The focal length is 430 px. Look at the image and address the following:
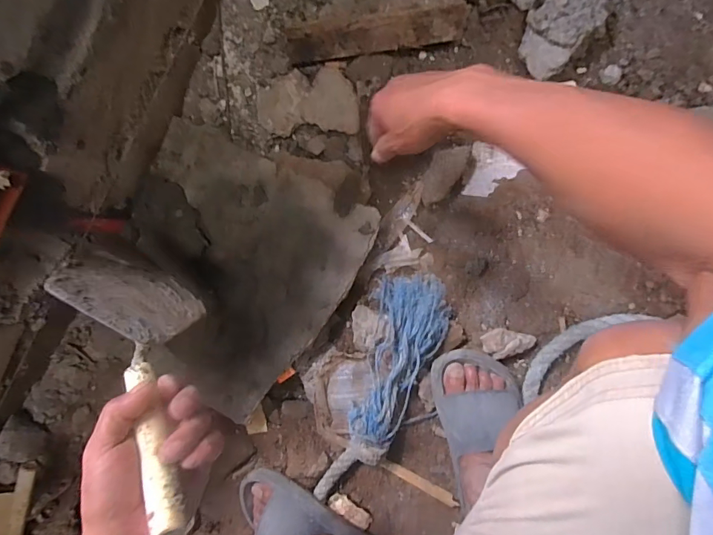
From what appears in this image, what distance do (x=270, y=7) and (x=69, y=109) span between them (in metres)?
0.313

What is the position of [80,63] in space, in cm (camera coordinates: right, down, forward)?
(-29.4, -21.3, 46.3)

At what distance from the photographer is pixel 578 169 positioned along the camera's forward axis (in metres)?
0.304

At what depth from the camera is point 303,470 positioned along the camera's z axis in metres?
0.678

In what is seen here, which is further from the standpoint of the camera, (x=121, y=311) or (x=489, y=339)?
(x=489, y=339)

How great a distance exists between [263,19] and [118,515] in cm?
63.1

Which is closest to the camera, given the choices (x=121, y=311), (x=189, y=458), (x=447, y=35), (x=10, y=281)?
(x=189, y=458)

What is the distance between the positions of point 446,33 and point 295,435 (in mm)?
639

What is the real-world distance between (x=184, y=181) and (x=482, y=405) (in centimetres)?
54.9

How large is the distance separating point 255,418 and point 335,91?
52.5 centimetres

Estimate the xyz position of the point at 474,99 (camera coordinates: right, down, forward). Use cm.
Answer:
(9.5, -13.4, 37.3)

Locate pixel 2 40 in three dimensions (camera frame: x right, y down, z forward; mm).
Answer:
(-309, -195, 379)

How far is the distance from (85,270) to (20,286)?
23.5cm

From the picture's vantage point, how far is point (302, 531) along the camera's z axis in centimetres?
63.6

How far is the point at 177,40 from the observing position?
587 millimetres

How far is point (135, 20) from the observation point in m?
0.512

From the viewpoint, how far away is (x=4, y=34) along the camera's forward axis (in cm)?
37.8

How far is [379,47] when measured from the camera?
62.4 centimetres

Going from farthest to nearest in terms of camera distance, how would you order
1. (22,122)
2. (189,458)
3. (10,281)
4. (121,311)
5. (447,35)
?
(447,35), (10,281), (22,122), (121,311), (189,458)

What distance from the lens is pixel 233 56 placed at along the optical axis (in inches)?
25.64

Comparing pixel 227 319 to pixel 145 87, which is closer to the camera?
pixel 145 87

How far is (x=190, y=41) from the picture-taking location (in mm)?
612

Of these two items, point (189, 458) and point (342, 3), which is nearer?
point (189, 458)
